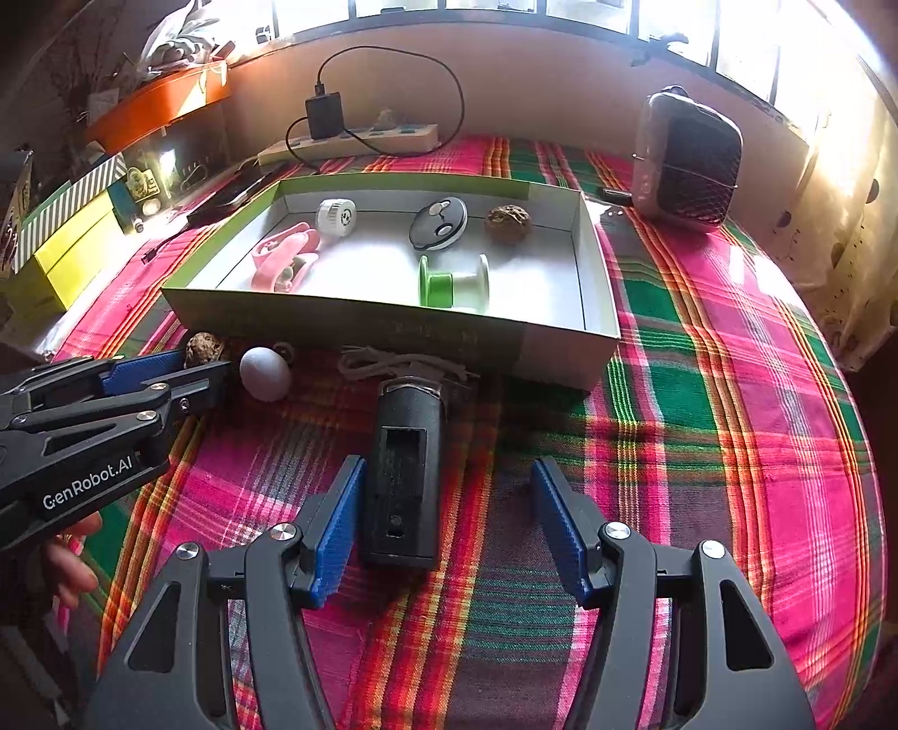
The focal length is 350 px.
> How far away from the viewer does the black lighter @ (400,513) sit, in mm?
roughly 97 mm
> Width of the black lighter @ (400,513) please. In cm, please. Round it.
roughly 2 cm
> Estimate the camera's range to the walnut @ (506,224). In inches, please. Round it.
roughly 8 in
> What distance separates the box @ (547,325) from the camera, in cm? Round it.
roughly 12 cm
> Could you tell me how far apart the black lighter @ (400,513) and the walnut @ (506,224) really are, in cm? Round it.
roughly 17 cm
